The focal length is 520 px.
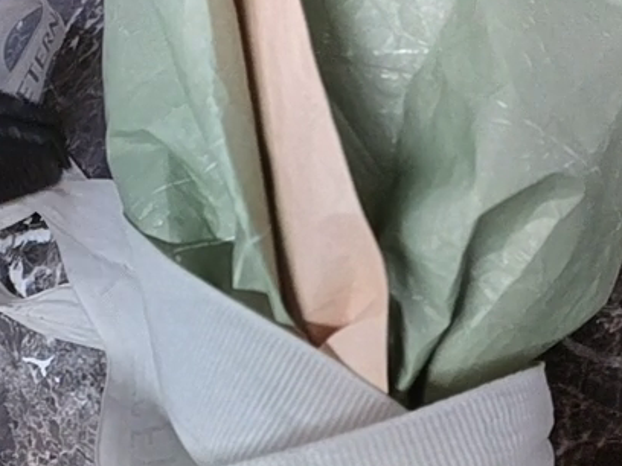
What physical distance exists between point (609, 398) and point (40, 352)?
165 mm

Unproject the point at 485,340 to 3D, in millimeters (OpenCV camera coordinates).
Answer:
(22, 13, 62)

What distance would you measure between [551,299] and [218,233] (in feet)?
0.165

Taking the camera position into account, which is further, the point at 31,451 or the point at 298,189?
the point at 31,451

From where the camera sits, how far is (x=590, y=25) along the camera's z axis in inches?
2.10

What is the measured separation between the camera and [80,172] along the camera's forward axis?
169mm

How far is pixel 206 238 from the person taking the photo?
0.275ft

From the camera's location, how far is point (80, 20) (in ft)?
0.672

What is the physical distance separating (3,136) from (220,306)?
0.059m

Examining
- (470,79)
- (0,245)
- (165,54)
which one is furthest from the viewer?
(0,245)

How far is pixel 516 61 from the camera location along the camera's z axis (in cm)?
5.4

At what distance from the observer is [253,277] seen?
0.228ft

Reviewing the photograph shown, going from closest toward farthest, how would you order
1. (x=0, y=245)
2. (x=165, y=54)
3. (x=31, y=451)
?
(x=165, y=54), (x=31, y=451), (x=0, y=245)

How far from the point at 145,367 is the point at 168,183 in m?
0.054

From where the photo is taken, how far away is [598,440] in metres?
0.086

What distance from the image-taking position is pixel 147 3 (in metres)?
0.096

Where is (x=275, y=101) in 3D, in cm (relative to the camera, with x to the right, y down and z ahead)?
(-0.4, -1.6, 6.3)

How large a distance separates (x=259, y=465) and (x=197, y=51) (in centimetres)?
5.2

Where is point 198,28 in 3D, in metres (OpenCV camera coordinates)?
(-0.015, -0.027, 0.064)

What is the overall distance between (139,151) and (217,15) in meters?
0.040

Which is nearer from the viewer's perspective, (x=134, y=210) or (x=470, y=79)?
(x=470, y=79)

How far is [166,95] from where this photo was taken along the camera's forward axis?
0.295 ft

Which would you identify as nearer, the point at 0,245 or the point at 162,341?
the point at 162,341
